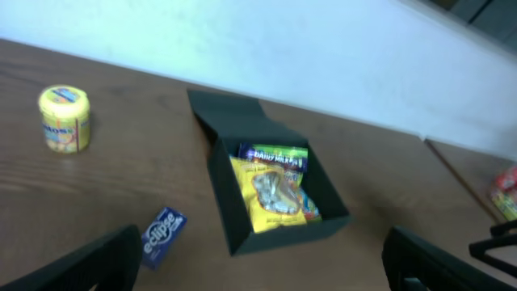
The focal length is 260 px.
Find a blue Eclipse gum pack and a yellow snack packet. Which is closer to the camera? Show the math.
Blue Eclipse gum pack: pixel (162, 231), depth: about 35.5 cm
Yellow snack packet: pixel (270, 196), depth: about 40.3 cm
Compare the depths: 35.5 < 40.3
Answer: blue Eclipse gum pack
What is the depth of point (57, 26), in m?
0.529
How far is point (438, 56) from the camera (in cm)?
81.2
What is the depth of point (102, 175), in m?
0.398
